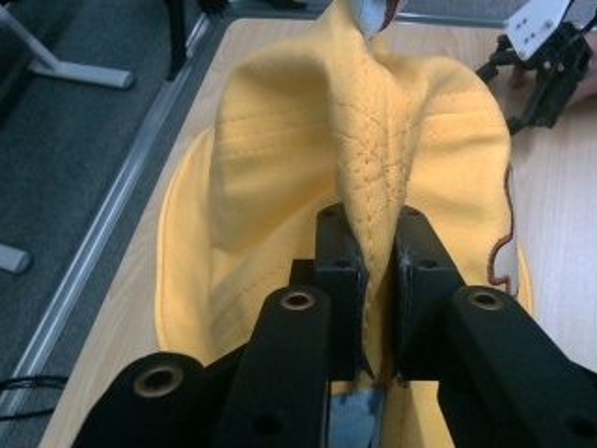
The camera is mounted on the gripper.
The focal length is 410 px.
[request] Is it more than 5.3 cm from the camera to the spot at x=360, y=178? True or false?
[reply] True
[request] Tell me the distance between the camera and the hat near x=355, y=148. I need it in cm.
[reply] 8.8
